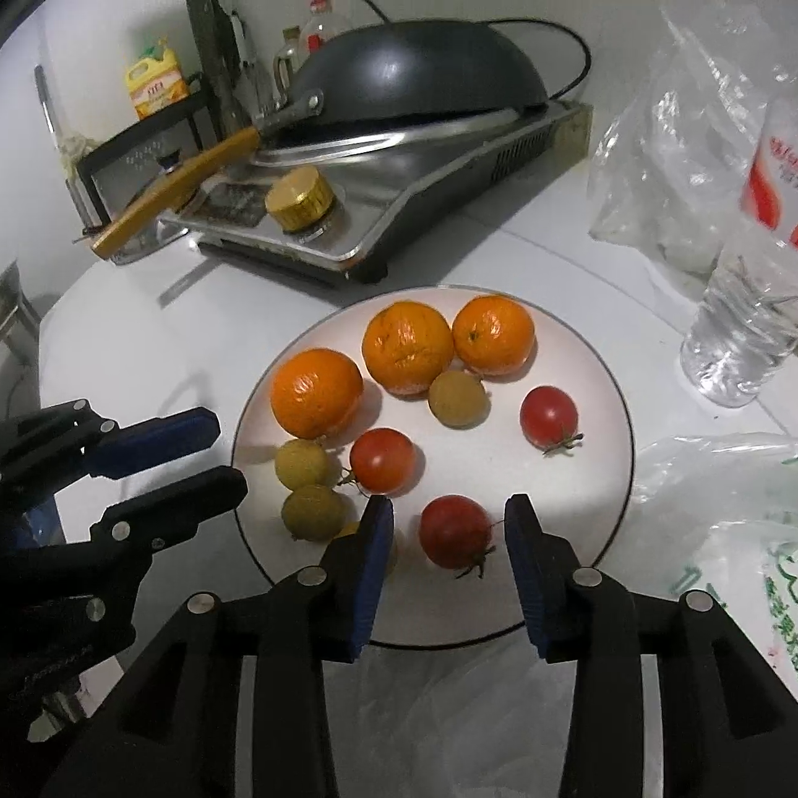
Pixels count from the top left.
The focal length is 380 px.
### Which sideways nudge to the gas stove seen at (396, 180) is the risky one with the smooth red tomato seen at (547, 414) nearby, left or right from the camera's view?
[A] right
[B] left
[A]

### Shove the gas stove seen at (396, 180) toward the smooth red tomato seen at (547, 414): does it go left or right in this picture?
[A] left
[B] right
[B]

